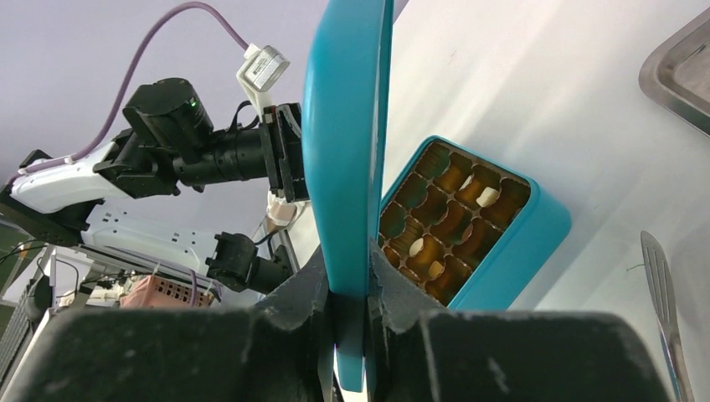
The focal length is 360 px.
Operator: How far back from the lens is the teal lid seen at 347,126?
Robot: 0.062 m.
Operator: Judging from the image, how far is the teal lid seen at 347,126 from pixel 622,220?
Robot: 0.300 m.
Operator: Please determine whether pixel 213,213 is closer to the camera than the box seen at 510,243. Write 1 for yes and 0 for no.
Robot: 0
